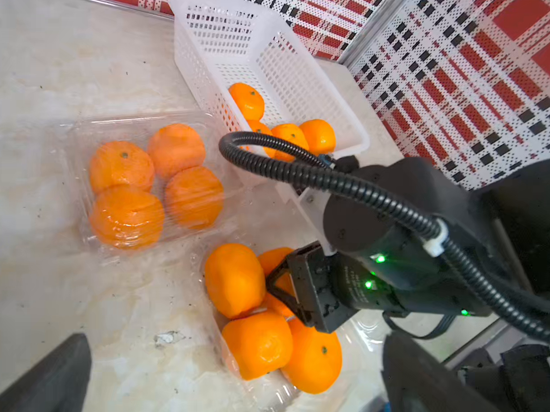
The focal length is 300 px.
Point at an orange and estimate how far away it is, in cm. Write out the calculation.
Pixel: (259, 341)
Edge pixels: (232, 355), (289, 329)
Apparent size = √((289 − 232)² + (355 − 329)²) = 63 px
Physical size ≈ 6.2 cm
Depth = focal length × physical size ÷ apparent size = 300 × 6.2 ÷ 63 = 29.5 cm
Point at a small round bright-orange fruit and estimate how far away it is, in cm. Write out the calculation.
Pixel: (193, 188)
Edge pixels: (173, 219), (216, 177)
Apparent size = √((216 − 173)² + (219 − 177)²) = 60 px
Physical size ≈ 7.2 cm
Depth = focal length × physical size ÷ apparent size = 300 × 7.2 ÷ 60 = 36.0 cm
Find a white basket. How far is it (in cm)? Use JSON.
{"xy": [236, 41], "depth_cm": 62.4}
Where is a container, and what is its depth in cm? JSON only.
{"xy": [83, 136], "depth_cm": 39.6}
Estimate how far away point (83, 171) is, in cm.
37.1
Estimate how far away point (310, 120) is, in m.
0.537
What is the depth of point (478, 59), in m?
0.682
